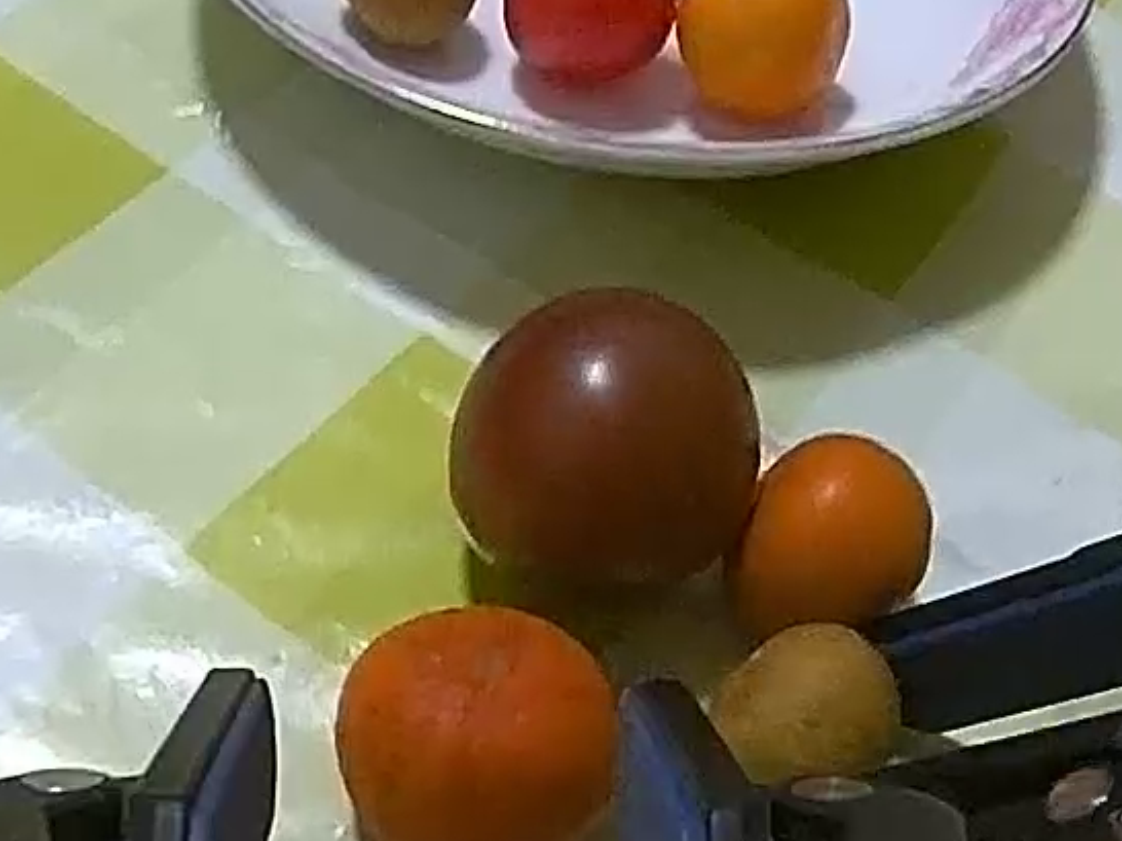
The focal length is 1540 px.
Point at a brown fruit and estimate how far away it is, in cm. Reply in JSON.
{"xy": [611, 453], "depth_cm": 18.7}
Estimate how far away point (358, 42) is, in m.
0.27
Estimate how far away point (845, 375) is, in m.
0.24
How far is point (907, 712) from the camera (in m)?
0.19
